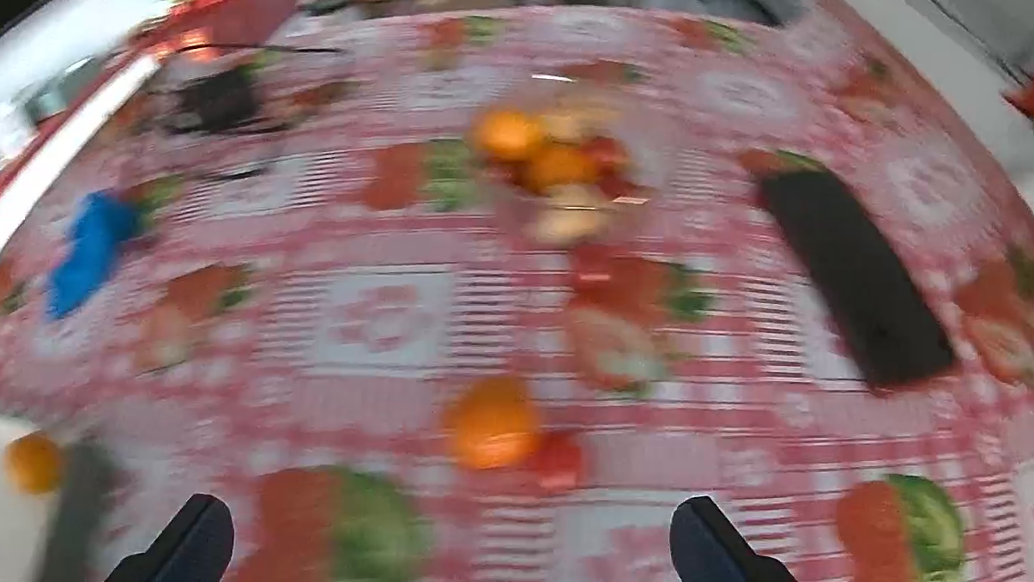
The small red tomato located at (560, 463) wider than 8.9 millimetres?
=> Yes.
Which side of the dark phone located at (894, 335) is the round orange fruit located at (508, 133) on in the image, left or right?
=> Left.
With the round orange fruit located at (508, 133) as the fixed target, is the dark phone moved down or up in the image?
=> Up.
Which direction, right or left, would a robot push the dark phone to get it to the small red tomato located at (560, 463)?
=> Left.
